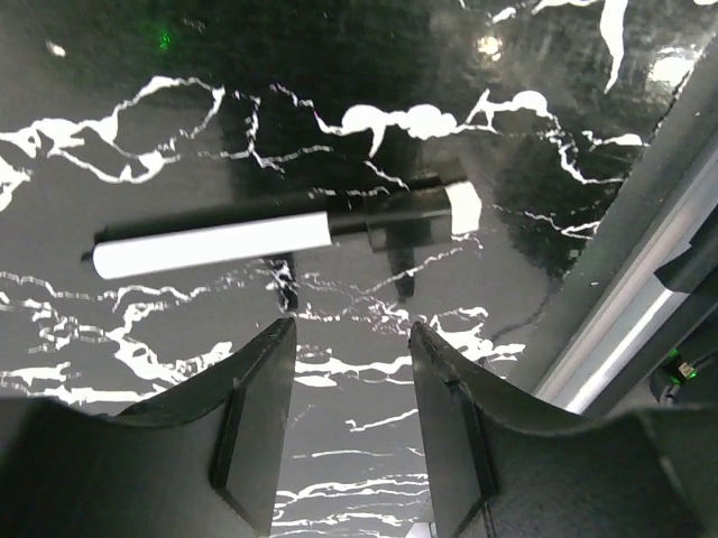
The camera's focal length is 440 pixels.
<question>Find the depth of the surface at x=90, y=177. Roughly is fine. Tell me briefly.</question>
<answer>About 113 mm from the camera.</answer>
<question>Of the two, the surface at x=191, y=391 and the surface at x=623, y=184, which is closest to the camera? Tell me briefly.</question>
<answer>Looks like the surface at x=191, y=391.</answer>
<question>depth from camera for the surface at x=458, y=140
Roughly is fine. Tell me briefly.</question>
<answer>That's 115 mm.</answer>
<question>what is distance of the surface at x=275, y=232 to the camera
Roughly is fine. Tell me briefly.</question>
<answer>About 121 mm.</answer>
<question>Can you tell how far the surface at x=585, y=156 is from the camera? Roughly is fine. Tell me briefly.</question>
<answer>Estimated at 121 mm.</answer>
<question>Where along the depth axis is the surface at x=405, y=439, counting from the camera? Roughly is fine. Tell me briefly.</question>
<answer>That's 228 mm.</answer>
